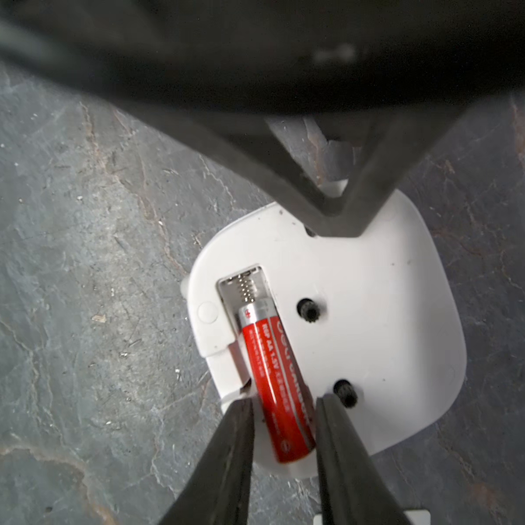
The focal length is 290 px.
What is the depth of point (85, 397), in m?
0.136
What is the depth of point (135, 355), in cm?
13.6
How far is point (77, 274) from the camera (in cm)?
13.4
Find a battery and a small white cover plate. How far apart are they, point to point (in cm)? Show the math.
Battery: at (278, 378), depth ≈ 10.0 cm
Small white cover plate: at (385, 337), depth ≈ 10.9 cm
Difference in the image plane ≈ 4.1 cm
Depth difference = 10.9 - 10.0 = 0.9 cm
Distance = √(difference in the image plane² + depth difference²) = √(4.1² + 0.9²) = 4.2 cm
